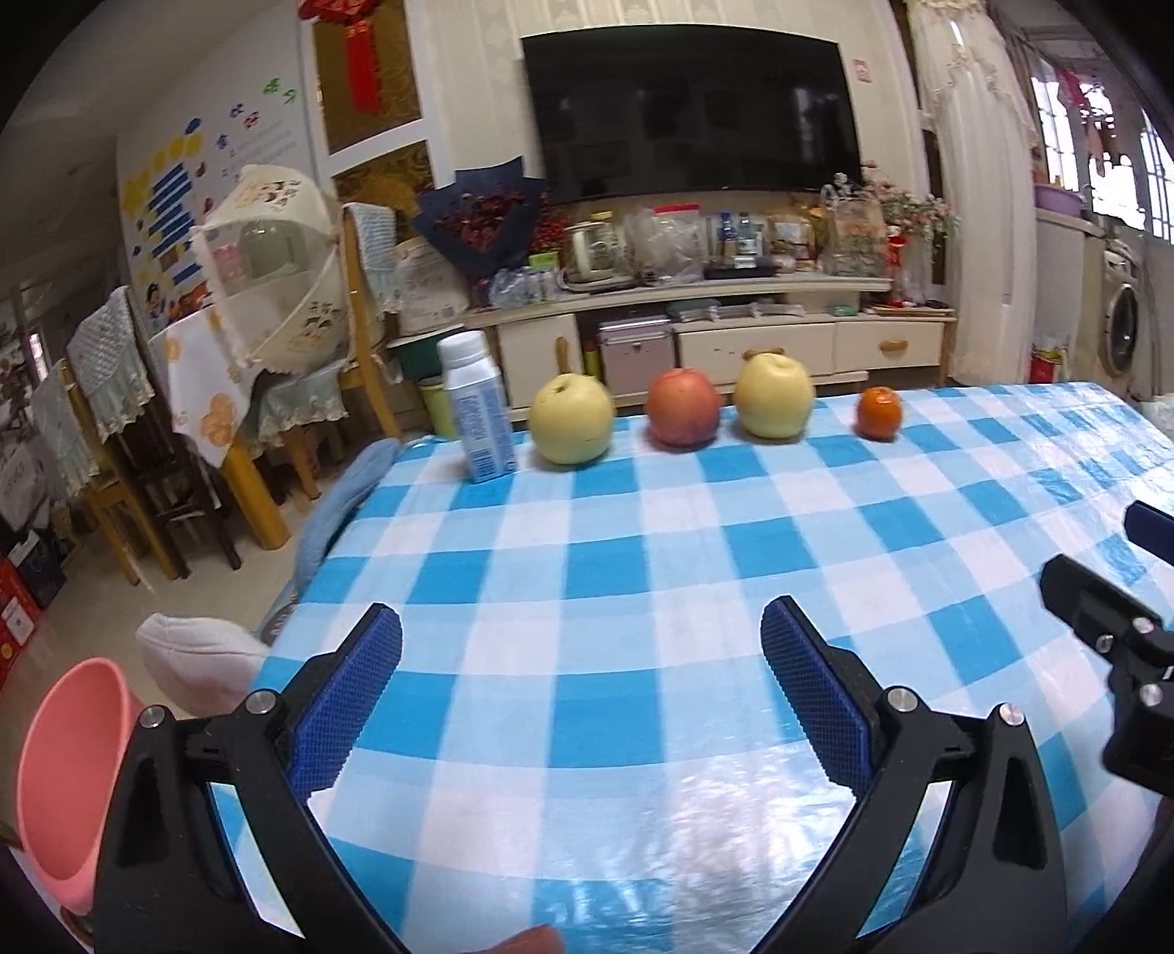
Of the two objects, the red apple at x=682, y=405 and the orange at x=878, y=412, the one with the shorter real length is the orange.
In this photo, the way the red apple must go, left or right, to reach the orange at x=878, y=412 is right.
